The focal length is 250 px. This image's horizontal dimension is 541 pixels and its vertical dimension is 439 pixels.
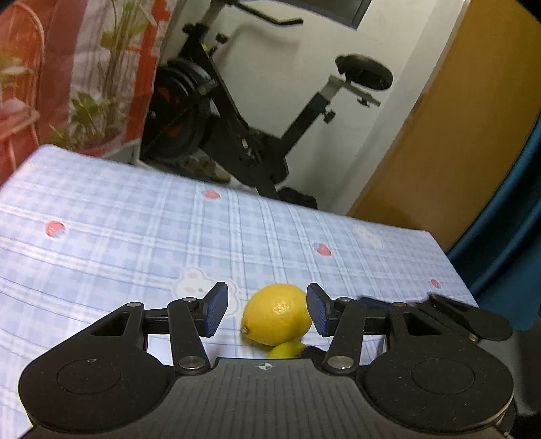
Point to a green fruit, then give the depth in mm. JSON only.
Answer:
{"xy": [287, 350], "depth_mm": 176}

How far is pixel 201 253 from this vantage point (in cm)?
27.2

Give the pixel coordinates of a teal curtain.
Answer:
[507,216]

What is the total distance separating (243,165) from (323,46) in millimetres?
670

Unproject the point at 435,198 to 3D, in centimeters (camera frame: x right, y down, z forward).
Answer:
(43.3, -7.1, 53.9)

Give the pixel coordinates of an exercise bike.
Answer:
(237, 111)

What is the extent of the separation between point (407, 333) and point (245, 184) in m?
1.04

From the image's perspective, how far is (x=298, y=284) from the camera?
0.954 ft

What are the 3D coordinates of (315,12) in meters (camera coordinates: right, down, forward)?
(0.229, -0.980, 0.830)

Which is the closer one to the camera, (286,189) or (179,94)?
(179,94)

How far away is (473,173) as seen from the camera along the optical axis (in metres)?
0.46

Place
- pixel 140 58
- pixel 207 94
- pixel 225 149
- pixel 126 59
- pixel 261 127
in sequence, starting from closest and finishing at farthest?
pixel 126 59
pixel 140 58
pixel 207 94
pixel 225 149
pixel 261 127

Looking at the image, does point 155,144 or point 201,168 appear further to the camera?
point 201,168

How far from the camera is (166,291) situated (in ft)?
0.72

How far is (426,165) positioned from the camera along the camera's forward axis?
507mm

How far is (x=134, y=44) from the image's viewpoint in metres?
0.61

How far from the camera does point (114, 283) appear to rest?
0.665ft

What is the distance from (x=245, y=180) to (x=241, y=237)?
0.78 meters

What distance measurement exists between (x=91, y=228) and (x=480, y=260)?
0.85 metres

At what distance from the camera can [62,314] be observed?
0.510 feet

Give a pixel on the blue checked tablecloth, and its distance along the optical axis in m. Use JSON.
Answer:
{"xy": [135, 236], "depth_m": 0.253}

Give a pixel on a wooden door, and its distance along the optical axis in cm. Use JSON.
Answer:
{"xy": [450, 118], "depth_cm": 42.6}

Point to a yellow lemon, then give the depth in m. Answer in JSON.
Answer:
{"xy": [276, 314], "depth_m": 0.189}
